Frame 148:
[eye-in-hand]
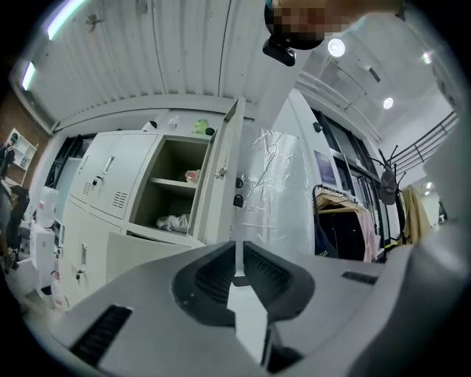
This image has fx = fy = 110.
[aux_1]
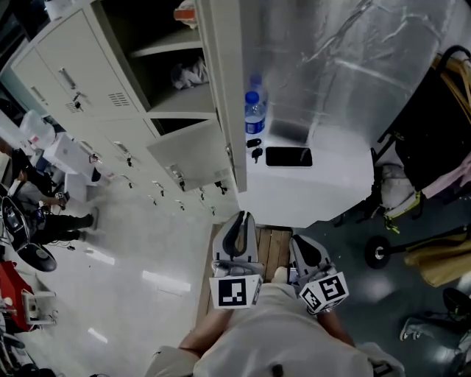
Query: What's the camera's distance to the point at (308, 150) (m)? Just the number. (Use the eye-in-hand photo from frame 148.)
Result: 1.25
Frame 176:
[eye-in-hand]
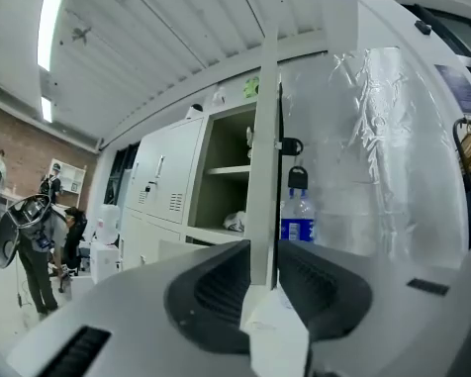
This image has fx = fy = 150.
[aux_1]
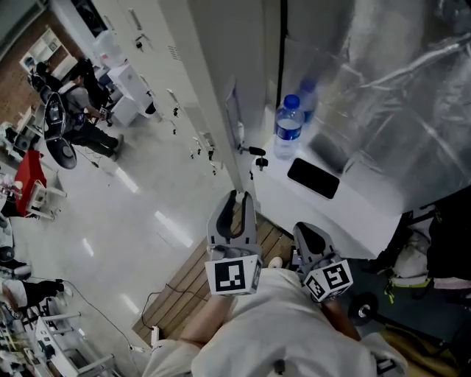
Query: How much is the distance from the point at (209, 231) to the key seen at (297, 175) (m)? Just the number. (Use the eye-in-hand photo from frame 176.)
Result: 0.34
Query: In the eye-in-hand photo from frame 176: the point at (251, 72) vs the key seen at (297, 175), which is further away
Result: point at (251, 72)
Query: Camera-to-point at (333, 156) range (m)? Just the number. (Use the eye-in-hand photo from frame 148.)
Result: 1.75
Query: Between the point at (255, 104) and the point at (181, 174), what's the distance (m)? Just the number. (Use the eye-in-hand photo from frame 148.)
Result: 1.27
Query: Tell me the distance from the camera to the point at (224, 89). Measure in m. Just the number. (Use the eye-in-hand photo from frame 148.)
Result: 1.07
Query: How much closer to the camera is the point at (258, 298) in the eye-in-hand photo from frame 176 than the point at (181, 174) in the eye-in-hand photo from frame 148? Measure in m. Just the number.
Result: 0.41
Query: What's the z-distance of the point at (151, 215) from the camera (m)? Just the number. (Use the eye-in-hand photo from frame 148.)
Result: 0.44
